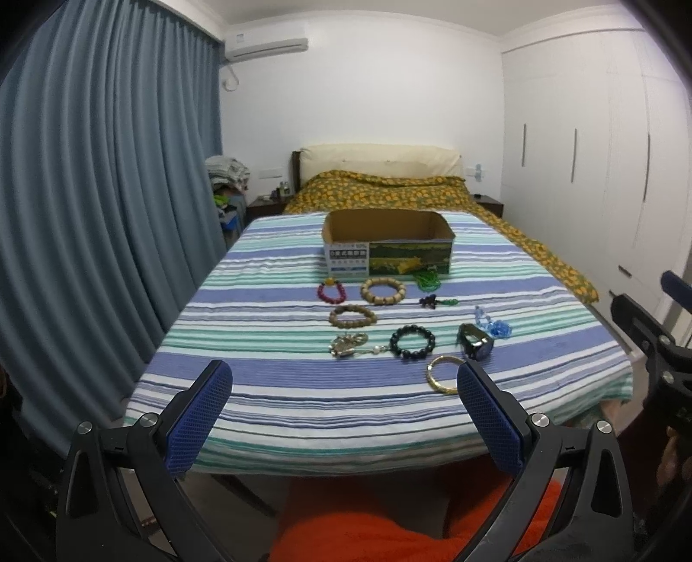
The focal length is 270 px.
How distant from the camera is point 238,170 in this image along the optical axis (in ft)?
7.594

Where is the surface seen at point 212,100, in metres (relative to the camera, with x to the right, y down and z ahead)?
(-1.355, -1.914, 2.015)

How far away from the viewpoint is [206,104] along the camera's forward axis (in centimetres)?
193.0

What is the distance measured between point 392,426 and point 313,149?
2.633 metres

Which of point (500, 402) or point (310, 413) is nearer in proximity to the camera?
point (500, 402)

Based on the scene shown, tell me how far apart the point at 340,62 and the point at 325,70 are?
0.180 metres

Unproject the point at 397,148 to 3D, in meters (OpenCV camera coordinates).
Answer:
(0.533, -1.384, 2.385)

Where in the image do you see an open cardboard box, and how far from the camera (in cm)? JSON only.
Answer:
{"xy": [387, 242], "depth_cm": 53.7}

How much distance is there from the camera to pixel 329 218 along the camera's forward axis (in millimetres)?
695

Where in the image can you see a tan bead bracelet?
(383, 291)

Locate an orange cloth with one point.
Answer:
(386, 522)

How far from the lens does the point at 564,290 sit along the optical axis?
0.482 meters

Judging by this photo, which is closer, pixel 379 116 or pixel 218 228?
pixel 218 228

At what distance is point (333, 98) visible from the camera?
86.62 inches

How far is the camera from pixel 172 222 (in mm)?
1563

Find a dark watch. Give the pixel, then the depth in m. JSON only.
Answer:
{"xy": [476, 343], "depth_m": 0.345}

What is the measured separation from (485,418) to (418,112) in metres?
2.958

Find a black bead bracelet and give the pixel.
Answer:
[412,343]

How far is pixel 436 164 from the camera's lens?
95.30 inches

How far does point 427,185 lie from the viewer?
238.8 cm

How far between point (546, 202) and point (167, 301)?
10.696 ft

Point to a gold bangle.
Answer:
[443, 374]

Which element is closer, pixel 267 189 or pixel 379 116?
pixel 379 116
